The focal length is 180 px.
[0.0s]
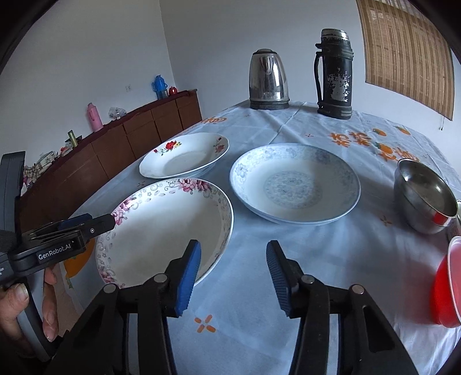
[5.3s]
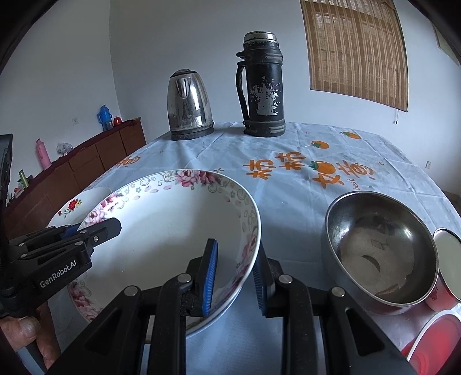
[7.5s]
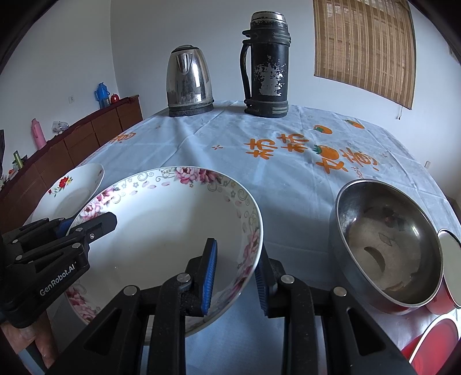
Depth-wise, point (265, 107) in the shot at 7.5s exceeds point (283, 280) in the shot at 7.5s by 14 in.
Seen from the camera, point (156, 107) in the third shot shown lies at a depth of 76 in.
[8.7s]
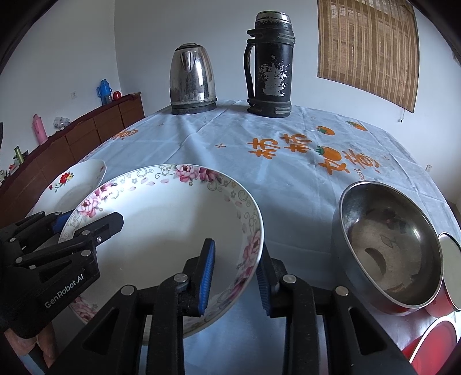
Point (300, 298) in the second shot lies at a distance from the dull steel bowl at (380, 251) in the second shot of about 5 in.
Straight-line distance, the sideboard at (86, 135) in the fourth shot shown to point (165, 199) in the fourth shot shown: 78 in.
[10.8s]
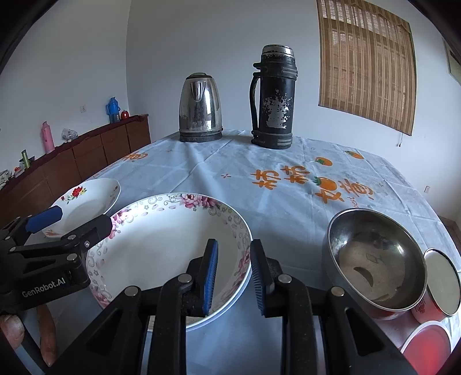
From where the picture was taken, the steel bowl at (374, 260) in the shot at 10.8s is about 5 in away.
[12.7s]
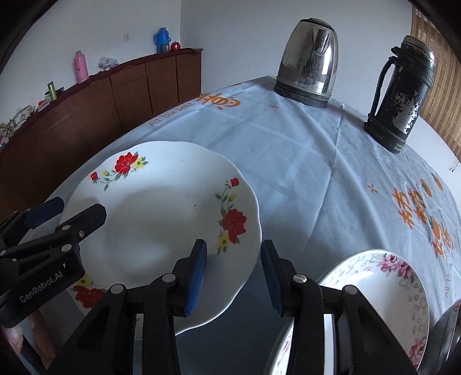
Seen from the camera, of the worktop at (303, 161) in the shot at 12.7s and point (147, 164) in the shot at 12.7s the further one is the worktop at (303, 161) in the shot at 12.7s.
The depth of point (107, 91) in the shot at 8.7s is 63 in.
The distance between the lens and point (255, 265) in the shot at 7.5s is 4 in.
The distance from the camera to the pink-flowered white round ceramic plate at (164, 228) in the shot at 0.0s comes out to 8 in.
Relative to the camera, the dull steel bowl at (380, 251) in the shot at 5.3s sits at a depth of 5 in.
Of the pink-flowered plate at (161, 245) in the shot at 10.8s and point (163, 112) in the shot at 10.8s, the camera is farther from point (163, 112) in the shot at 10.8s.
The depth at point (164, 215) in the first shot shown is 9 in.
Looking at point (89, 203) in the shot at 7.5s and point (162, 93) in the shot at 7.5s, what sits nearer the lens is point (89, 203) in the shot at 7.5s.
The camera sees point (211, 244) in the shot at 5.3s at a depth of 4 in.
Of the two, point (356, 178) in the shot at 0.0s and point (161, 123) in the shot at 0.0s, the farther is point (161, 123) in the shot at 0.0s.
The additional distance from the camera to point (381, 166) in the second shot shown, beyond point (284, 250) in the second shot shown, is 5 in.
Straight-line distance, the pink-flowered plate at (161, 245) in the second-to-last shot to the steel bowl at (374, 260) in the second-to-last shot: 10 in.
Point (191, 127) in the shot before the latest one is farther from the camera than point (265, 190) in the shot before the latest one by 10 in.
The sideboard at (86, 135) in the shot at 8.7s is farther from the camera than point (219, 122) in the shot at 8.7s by 35 in.
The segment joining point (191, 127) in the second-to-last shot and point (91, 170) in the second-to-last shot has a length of 66 in.
